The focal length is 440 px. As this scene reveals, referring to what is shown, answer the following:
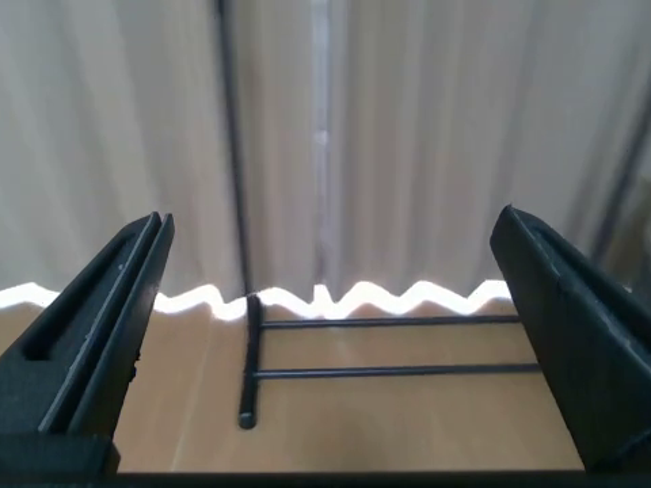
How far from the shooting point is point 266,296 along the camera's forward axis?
125.0cm

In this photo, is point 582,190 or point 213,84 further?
point 582,190

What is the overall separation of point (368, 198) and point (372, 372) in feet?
1.348

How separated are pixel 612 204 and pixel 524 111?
0.858ft

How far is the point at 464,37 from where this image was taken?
0.905m

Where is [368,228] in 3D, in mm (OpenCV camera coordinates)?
(106, -41, 1141)

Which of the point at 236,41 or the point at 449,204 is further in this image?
the point at 449,204

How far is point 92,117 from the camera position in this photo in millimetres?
977

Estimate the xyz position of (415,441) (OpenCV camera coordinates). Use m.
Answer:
(0.179, 0.396, 0.902)

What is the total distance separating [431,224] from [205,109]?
610 mm

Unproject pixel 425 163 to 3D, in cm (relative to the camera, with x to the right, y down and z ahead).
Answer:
(22.7, -18.6, 103.8)

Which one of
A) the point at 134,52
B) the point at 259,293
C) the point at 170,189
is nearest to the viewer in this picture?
the point at 134,52

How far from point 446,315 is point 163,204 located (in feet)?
2.587

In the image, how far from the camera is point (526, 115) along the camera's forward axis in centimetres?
100.1

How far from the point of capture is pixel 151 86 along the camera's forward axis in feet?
3.011

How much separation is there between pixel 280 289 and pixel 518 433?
664 millimetres

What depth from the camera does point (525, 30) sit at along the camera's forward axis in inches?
34.44

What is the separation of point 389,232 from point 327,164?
25.0cm

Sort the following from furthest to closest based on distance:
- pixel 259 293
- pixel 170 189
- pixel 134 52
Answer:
pixel 259 293
pixel 170 189
pixel 134 52

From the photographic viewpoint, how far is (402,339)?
1.136 meters

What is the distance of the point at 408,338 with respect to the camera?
1140 millimetres

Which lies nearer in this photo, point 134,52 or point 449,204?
point 134,52

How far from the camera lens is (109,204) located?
1099mm
